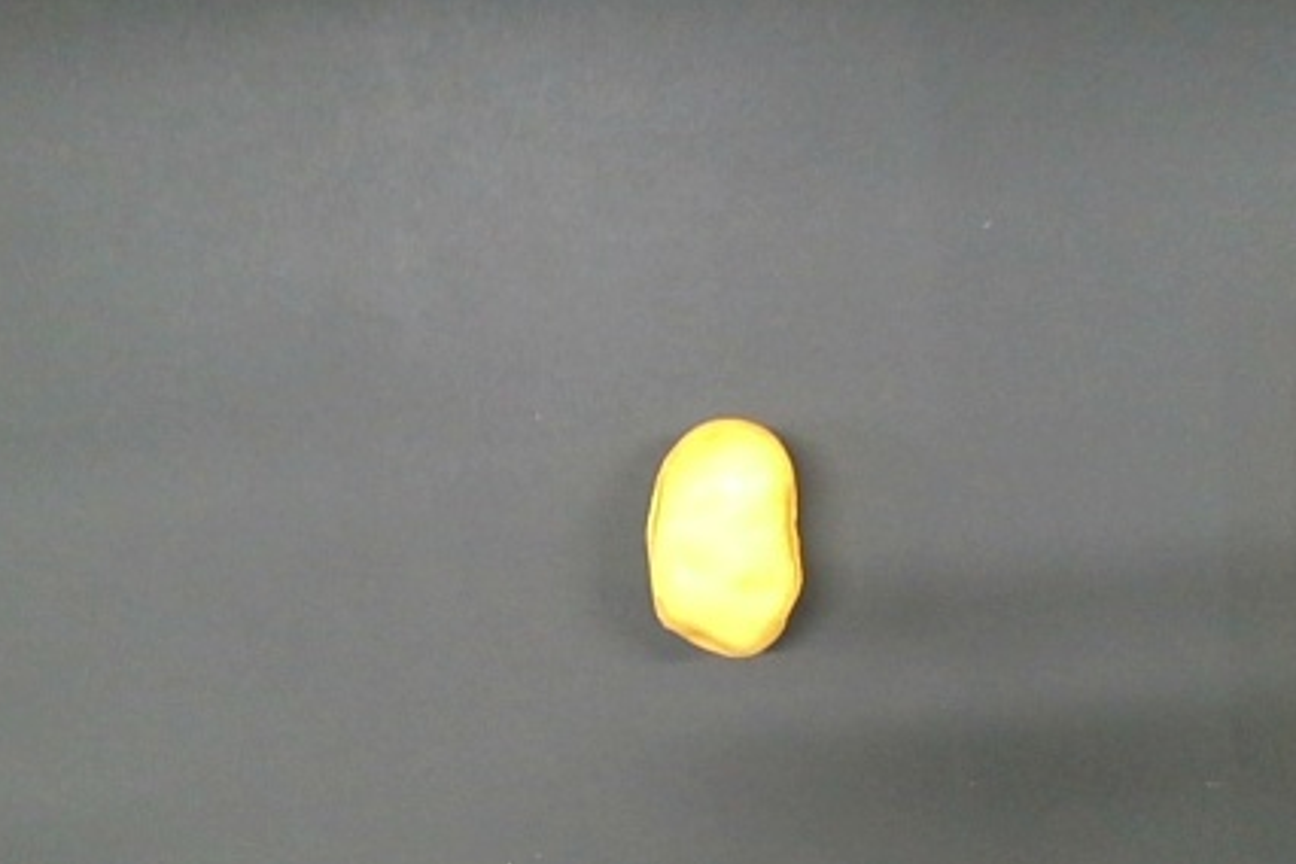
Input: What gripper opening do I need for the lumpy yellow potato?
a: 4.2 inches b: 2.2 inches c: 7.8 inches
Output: b
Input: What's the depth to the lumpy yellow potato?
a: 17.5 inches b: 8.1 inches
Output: a
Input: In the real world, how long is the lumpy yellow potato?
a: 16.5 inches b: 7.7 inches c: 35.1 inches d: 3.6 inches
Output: d
